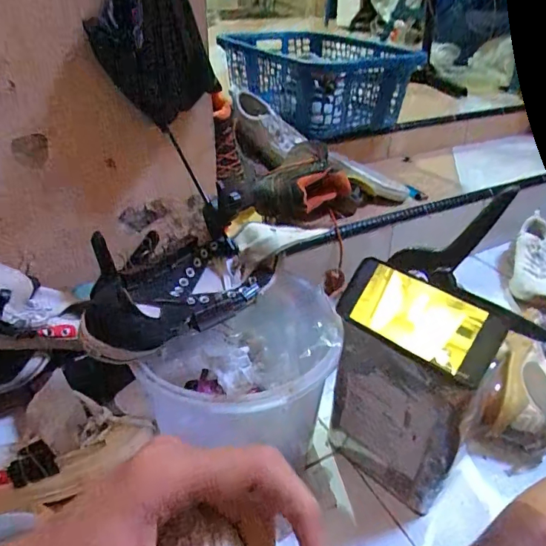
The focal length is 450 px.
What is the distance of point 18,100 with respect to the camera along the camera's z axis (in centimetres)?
61.4

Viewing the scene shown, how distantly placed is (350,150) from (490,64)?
0.868 meters

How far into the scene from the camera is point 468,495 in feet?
1.935

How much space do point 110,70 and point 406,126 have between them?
810 mm

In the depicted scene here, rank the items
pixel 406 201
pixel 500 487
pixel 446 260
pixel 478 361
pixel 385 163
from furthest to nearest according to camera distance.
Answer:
1. pixel 385 163
2. pixel 406 201
3. pixel 500 487
4. pixel 446 260
5. pixel 478 361

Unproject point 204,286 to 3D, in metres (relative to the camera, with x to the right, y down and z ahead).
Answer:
(-0.086, 0.017, 0.564)

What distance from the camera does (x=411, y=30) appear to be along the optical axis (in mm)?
2300

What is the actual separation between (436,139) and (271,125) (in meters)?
0.520

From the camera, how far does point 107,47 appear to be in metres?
0.605

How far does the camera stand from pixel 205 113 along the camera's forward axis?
0.773m

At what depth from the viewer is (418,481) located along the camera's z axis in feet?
1.791

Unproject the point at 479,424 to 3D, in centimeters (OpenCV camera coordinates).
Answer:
(28.8, 21.2, 62.9)

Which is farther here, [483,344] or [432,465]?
[432,465]

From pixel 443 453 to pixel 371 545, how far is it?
145 mm

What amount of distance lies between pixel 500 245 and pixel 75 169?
38.26 inches

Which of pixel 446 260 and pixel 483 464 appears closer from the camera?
pixel 446 260

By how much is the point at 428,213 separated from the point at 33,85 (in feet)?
2.436

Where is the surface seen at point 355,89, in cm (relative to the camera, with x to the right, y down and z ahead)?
(18.9, -41.9, 102.9)

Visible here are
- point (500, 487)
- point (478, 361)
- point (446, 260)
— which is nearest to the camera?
point (478, 361)

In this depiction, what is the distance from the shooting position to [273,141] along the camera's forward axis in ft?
3.173

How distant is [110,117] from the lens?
68.3 cm

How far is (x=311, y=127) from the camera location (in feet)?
3.489
